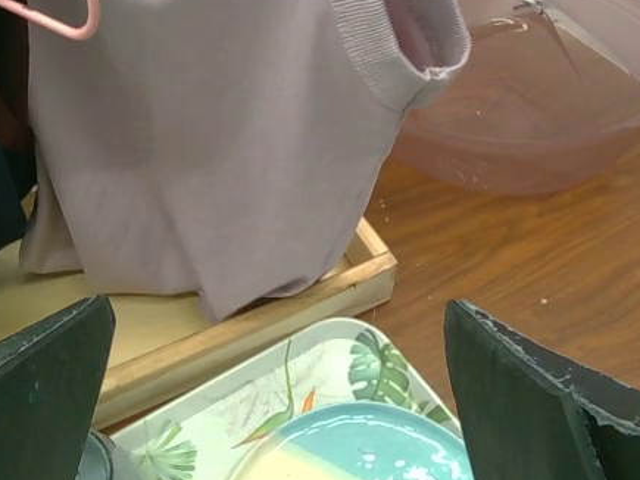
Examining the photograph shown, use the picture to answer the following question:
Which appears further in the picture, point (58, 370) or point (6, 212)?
point (6, 212)

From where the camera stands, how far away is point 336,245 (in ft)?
1.337

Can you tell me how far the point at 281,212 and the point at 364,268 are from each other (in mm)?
122

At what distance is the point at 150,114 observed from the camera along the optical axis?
0.339 metres

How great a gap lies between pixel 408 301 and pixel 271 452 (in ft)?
0.607

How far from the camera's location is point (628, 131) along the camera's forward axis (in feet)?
1.709

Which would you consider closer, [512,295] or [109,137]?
[109,137]

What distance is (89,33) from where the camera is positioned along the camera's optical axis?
0.215 metres

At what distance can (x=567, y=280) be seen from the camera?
54.5 centimetres

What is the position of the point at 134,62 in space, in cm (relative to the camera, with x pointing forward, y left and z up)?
(30.9, 10.2, 9.7)

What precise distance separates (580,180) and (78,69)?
50.5 centimetres

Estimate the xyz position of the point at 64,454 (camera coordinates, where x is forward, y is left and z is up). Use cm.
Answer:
(12.0, 5.4, -4.5)

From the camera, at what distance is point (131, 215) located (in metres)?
0.421

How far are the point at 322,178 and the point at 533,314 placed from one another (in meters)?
0.273

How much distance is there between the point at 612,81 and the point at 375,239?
0.420 metres

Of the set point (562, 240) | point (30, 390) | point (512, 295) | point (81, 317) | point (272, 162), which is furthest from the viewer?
point (562, 240)

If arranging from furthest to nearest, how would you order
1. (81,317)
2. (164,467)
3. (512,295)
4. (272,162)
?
(512,295)
(164,467)
(272,162)
(81,317)

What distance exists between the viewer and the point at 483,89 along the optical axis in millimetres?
730

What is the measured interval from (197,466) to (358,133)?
0.263m

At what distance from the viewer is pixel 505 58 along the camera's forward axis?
2.486ft

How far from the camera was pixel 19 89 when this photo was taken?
11.44 inches

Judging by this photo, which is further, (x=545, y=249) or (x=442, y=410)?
(x=545, y=249)

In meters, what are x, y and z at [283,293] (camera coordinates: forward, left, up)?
(0.440, 0.028, -0.041)
